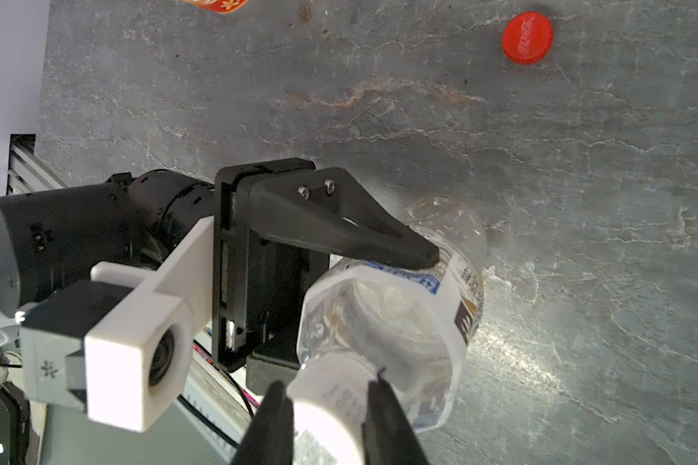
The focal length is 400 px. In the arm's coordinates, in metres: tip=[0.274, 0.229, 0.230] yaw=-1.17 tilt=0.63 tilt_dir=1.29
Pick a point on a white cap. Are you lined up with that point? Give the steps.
White cap: pixel (327, 391)
Spot straight below the gripper: (344, 388)
Gap right in the image ≈ -0.001 m
Gap up in the image ≈ 0.002 m
Image right, in the arm's axes = (cos(yaw), sin(yaw)) = (cos(-1.17), sin(-1.17)) = (0.390, -0.921)
Image up, in the arm's axes = (-sin(yaw), cos(yaw)) = (0.921, 0.390)
Move = gap right · image right + gap up · image up = -0.001 · (0.390, -0.921) + 0.002 · (0.921, 0.390) = (0.001, 0.002) m
Target = tip + move = (0.274, 0.229) + (0.001, 0.002) = (0.275, 0.231) m
Distance to move = √(0.001² + 0.002²) = 0.002 m
Lined up (within 0.02 m)? 0.002 < 0.02, so yes
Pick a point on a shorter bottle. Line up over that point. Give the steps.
Shorter bottle: pixel (421, 325)
Spot straight below the gripper: (344, 388)
Gap right in the image ≈ 0.008 m
Gap up in the image ≈ 0.000 m
Image right, in the arm's axes = (cos(yaw), sin(yaw)) = (cos(-1.17), sin(-1.17)) = (0.390, -0.921)
Image up, in the arm's axes = (-sin(yaw), cos(yaw)) = (0.921, 0.390)
Move = gap right · image right + gap up · image up = 0.008 · (0.390, -0.921) + 0.000 · (0.921, 0.390) = (0.003, -0.007) m
Target = tip + move = (0.274, 0.229) + (0.003, -0.007) = (0.277, 0.222) m
Distance to move = √(0.003² + (-0.007)²) = 0.008 m
Lined up to begin with (within 0.02 m)? 0.008 < 0.02, so yes
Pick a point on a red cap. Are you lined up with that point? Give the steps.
Red cap: pixel (527, 36)
Spot straight below the gripper: (344, 388)
Gap right in the image ≈ 0.027 m
Gap up in the image ≈ 0.123 m
Image right, in the arm's axes = (cos(yaw), sin(yaw)) = (cos(-1.17), sin(-1.17)) = (0.390, -0.921)
Image up, in the arm's axes = (-sin(yaw), cos(yaw)) = (0.921, 0.390)
Move = gap right · image right + gap up · image up = 0.027 · (0.390, -0.921) + 0.123 · (0.921, 0.390) = (0.124, 0.023) m
Target = tip + move = (0.274, 0.229) + (0.124, 0.023) = (0.398, 0.252) m
Distance to move = √(0.124² + 0.023²) = 0.126 m
Lined up (within 0.02 m)? 0.126 ≥ 0.02, so no
